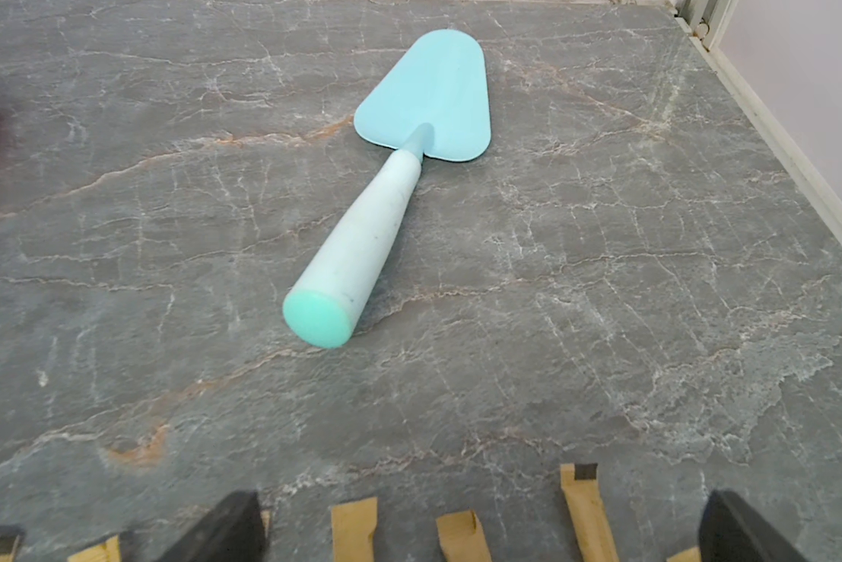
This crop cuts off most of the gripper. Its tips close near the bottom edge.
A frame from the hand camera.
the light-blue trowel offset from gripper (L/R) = Left: 3.6 cm
